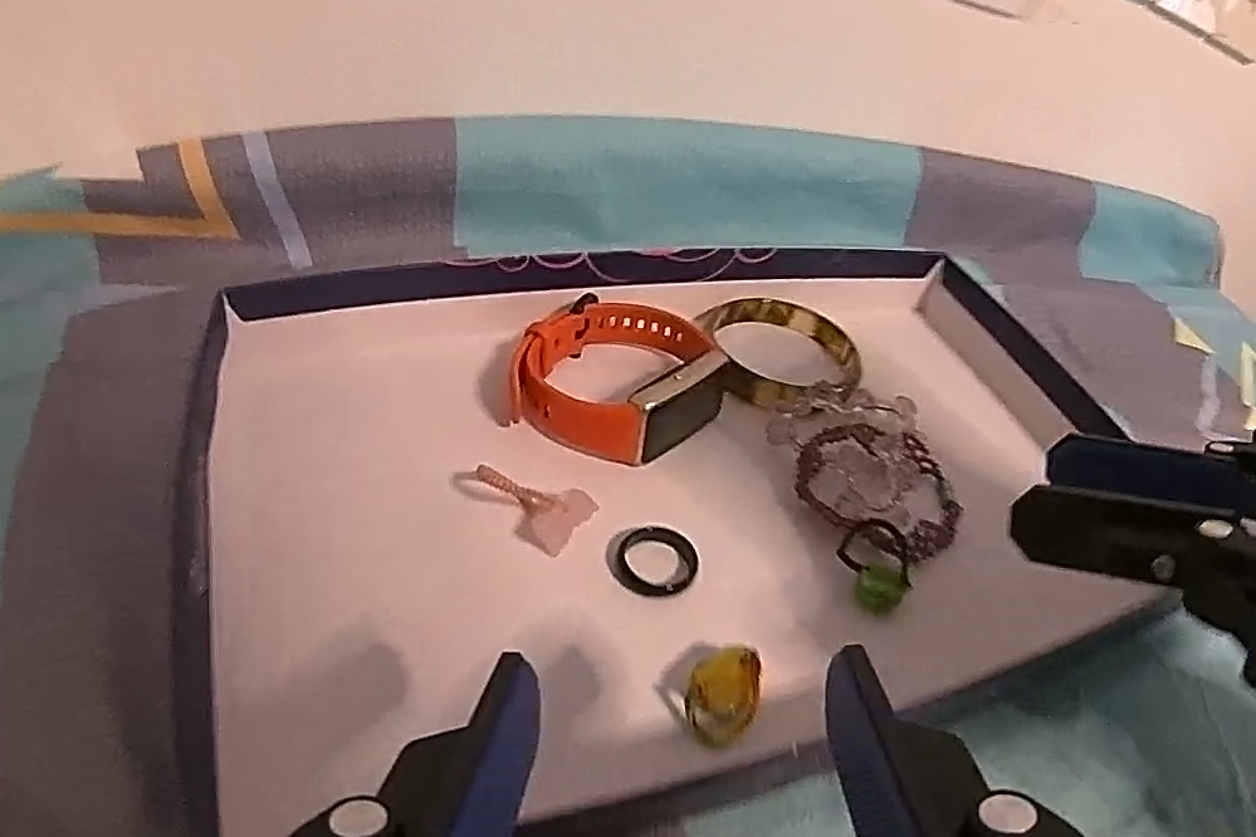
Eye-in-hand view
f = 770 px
Depth comparison between the orange watch at <634, 430> and the shallow white tray at <369, 583>: which is farther?
(1) the orange watch (2) the shallow white tray
1
I'd like to know the width of the orange watch at <634, 430>.
(1) 16 millimetres (2) 32 millimetres (3) 67 millimetres (4) 8 millimetres
3
